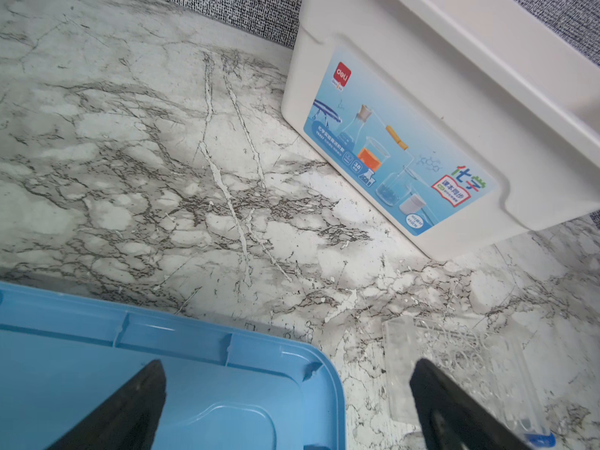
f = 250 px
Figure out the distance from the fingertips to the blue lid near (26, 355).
0.17 m
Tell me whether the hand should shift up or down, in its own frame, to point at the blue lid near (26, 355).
down
